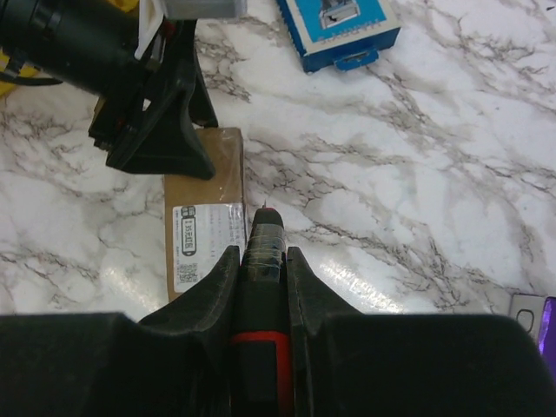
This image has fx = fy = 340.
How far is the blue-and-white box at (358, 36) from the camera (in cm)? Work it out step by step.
Actual size ≈ 12.3 cm
Edge pixels: (291, 36), (396, 36)
Size in pixels = 396 - 291 = 105 px
Depth = focal length · actual size / size in pixels = 340 · 12.3 / 105 = 39.8 cm
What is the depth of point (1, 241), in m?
0.384
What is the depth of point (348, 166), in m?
0.390
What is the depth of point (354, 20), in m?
0.392
